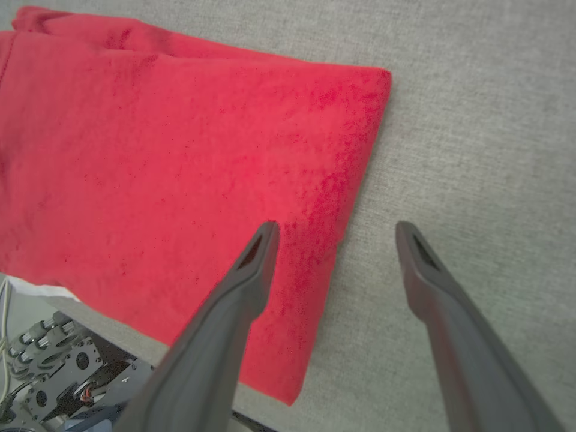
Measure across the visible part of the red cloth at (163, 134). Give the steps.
Real size ≈ 15.4 cm
Edges: (109, 316), (193, 37)
Size in pixels = √((193 - 109)² + (316 - 37)²) = 291 px
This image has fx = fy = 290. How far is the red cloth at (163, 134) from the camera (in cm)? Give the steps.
Depth = focal length · real size / size in pixels = 290 · 15.4 / 291 = 15.3 cm
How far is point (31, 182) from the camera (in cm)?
14.7
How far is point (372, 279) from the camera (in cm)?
14.1
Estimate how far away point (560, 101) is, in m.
0.128
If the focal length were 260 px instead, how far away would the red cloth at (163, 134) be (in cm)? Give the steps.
Depth = focal length · real size / size in pixels = 260 · 15.4 / 291 = 13.8 cm
